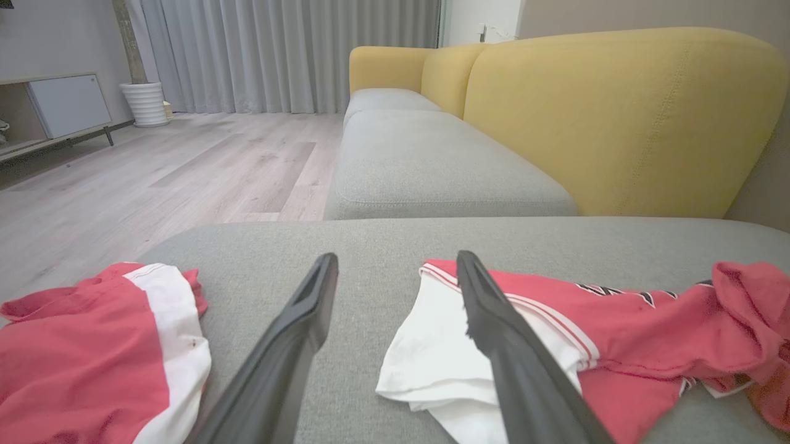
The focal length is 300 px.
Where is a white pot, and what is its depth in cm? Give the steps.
Position in the image: (145, 103)
Edges: (130, 107), (163, 100)
Apparent size = √((163 - 130)² + (107 - 100)²) = 34 px
Actual size ≈ 29.3 cm
Depth = focal length × actual size / apparent size = 300 × 29.3 / 34 = 258.5 cm
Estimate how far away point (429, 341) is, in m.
0.229
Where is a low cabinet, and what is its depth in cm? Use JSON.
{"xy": [61, 105], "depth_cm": 170.2}
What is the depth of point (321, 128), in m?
2.785
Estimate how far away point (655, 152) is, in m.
0.564
